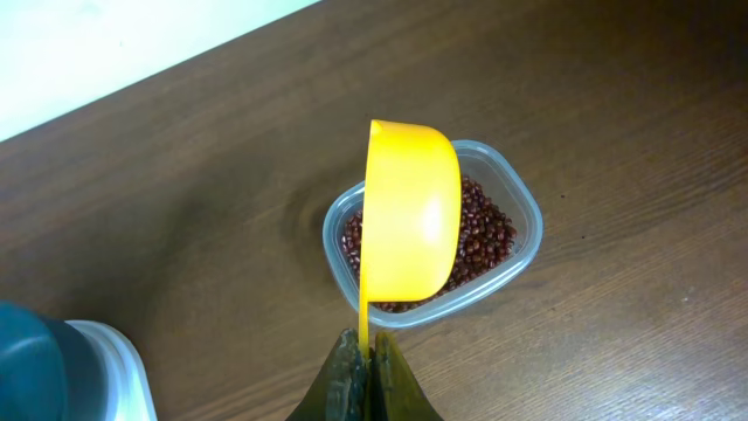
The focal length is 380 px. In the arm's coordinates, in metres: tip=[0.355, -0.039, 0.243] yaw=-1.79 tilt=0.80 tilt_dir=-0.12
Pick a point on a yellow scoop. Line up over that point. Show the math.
Yellow scoop: pixel (411, 192)
Going straight down, the gripper lands at: (401, 354)
Gap right in the picture ~ 0.011 m
Gap up in the picture ~ 0.038 m
Picture right, in the arm's axes = (cos(yaw), sin(yaw)) = (cos(-1.79), sin(-1.79)) = (-0.217, -0.976)
Picture up, in the arm's axes = (-sin(yaw), cos(yaw)) = (0.976, -0.217)
Move = gap right * picture right + gap up * picture up = 0.011 * (-0.217, -0.976) + 0.038 * (0.976, -0.217) = (0.035, -0.019) m
Target = tip + move = (0.355, -0.039) + (0.035, -0.019) = (0.390, -0.058) m
Length of the move = sqrt(0.035**2 + (-0.019)**2) = 0.040 m
Lined up to begin with (within 0.02 m)? 0.040 >= 0.02, so no
